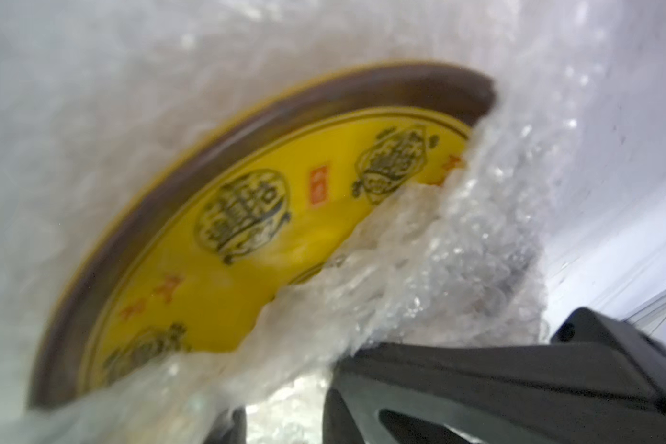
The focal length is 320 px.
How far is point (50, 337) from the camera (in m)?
0.067
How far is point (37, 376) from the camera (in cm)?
6.9
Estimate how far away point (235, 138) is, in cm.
6.2
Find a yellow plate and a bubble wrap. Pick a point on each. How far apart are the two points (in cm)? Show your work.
Yellow plate: pixel (245, 218), depth ≈ 7.0 cm
Bubble wrap: pixel (162, 42), depth ≈ 5.2 cm
Offset across the image ≈ 2.8 cm
Depth offset = 7.0 - 5.2 = 1.8 cm
Distance = √(offset across the image² + depth offset²) = √(2.8² + 1.8²) = 3.3 cm
